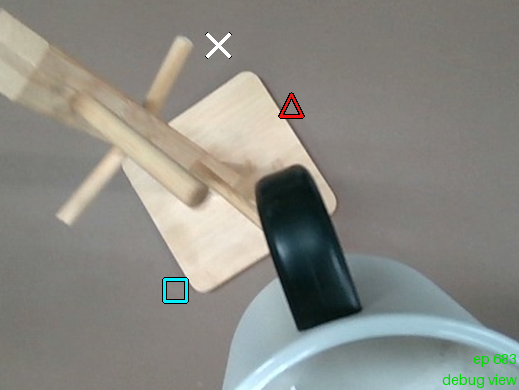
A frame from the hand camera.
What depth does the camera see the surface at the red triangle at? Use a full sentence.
The camera's distance to the surface at the red triangle comes out to 0.525 meters.
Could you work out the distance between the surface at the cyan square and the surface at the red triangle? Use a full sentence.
In the real scene, the surface at the cyan square and the surface at the red triangle are separated by 0.212 meters, point to point.
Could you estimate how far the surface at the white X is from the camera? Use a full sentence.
From the viewpoint of this photo, the surface at the white X is 0.546 meters away.
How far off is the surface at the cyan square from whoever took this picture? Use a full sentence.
From the viewpoint of this photo, the surface at the cyan square is 0.525 meters away.
